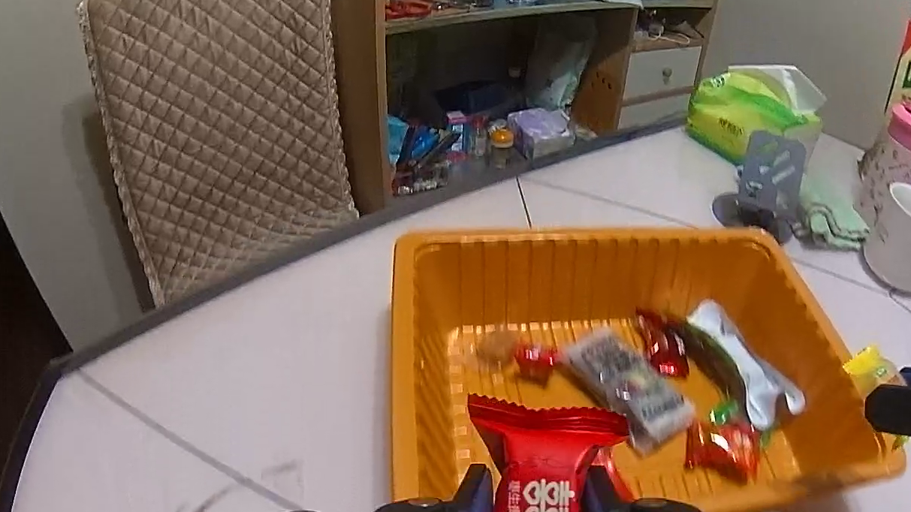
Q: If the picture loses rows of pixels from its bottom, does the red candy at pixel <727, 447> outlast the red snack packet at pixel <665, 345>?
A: no
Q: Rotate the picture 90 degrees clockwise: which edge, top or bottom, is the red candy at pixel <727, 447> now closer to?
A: bottom
